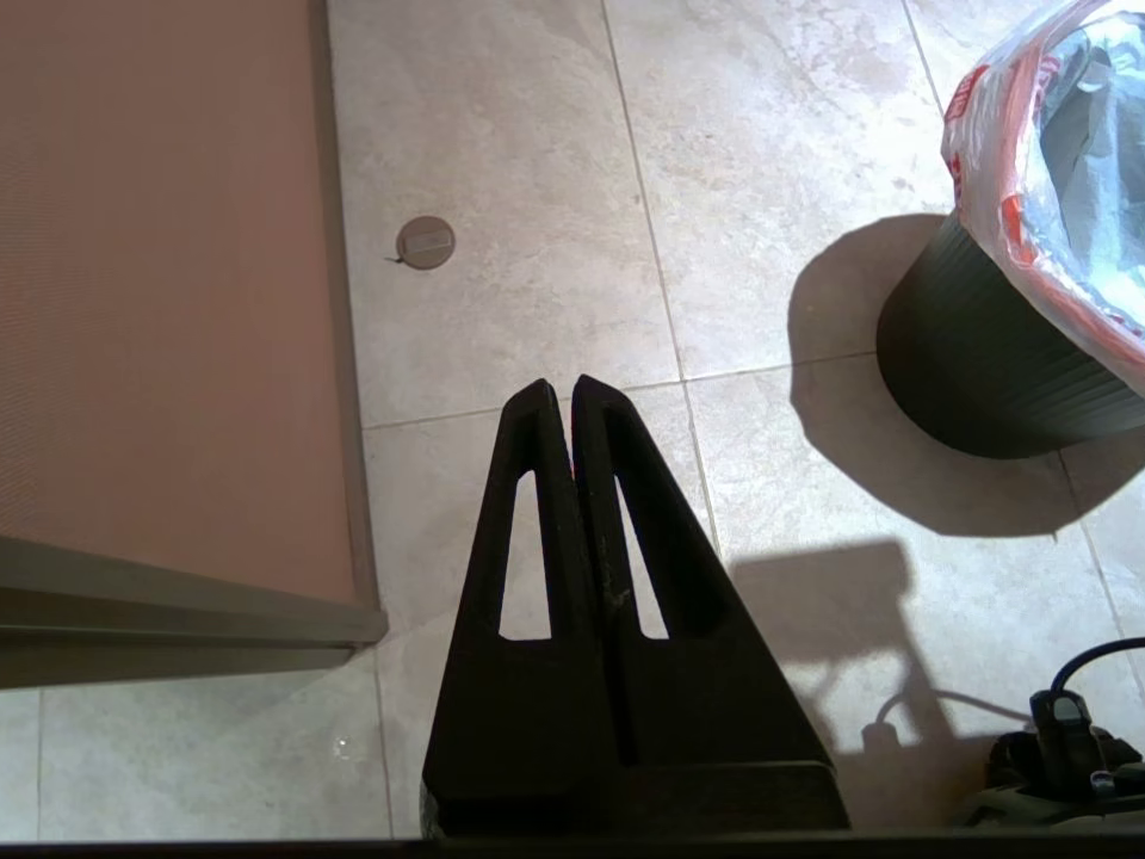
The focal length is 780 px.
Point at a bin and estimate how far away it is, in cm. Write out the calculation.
Location: (984, 358)
Endpoints: (897, 286), (1068, 445)
Size in the image = sqrt((1068 - 897)**2 + (445 - 286)**2) = 233 px
Real size ~ 17.7 cm
Depth = focal length * real size / size in the image = 780 * 17.7 / 233 = 59.3 cm
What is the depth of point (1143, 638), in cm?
60.6
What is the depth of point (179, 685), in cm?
66.4
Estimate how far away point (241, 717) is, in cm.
65.3
